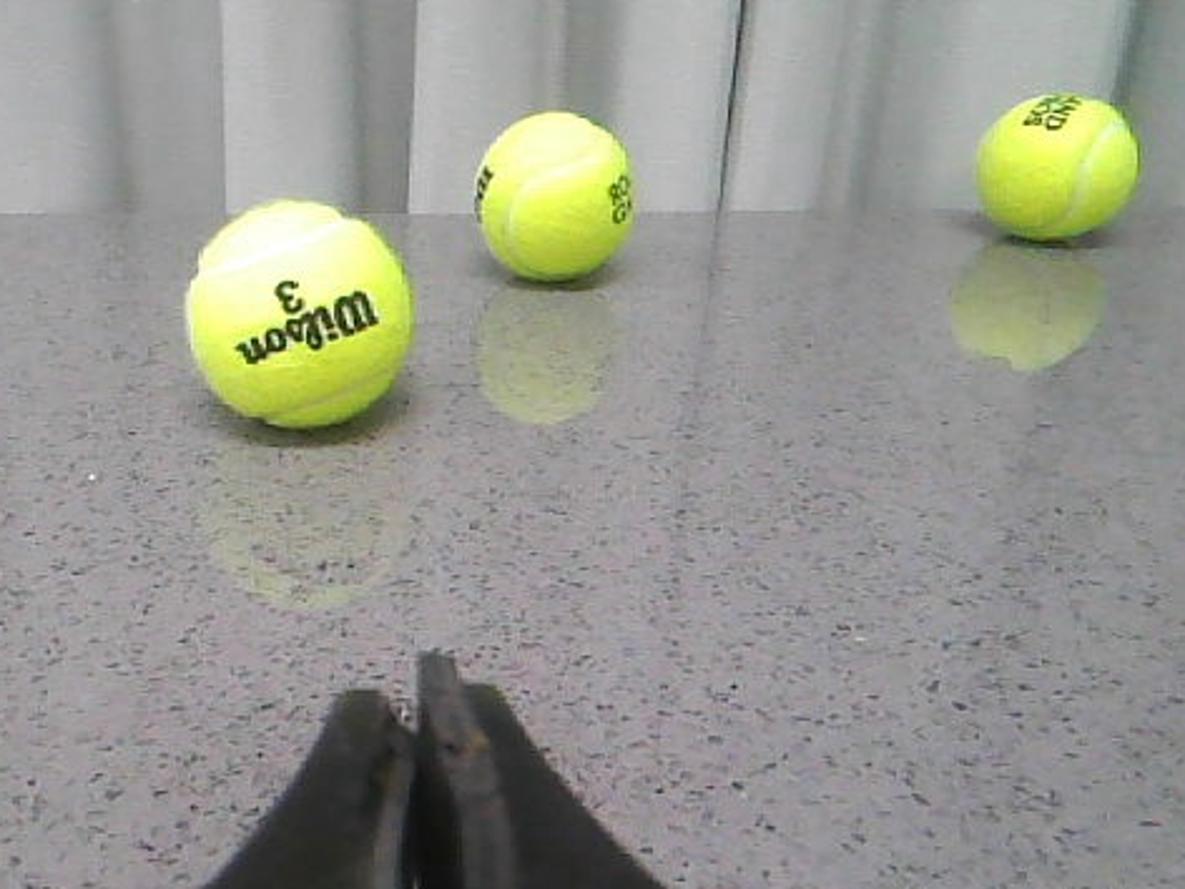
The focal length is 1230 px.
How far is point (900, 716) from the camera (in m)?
0.253
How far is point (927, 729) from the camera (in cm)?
24.9
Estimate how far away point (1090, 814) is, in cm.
22.6
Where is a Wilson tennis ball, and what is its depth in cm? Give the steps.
Pixel: (1058, 156)
Endpoints: (1058, 94), (1058, 237)
Span in the image = 237 - 94 = 143 px
Real span: about 6.4 cm
Depth = focal length * real span / span in the image = 1230 * 6.4 / 143 = 55.0 cm
